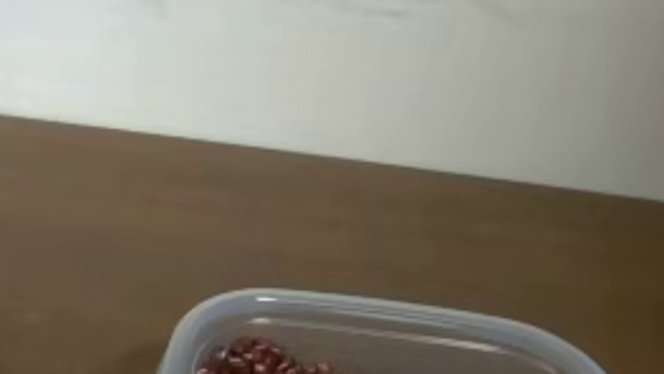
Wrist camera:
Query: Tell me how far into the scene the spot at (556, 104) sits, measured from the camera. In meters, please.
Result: 0.622
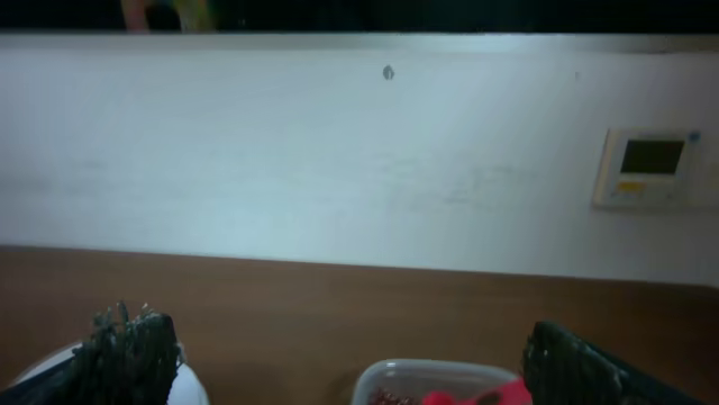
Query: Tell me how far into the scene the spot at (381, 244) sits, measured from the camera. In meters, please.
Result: 0.650
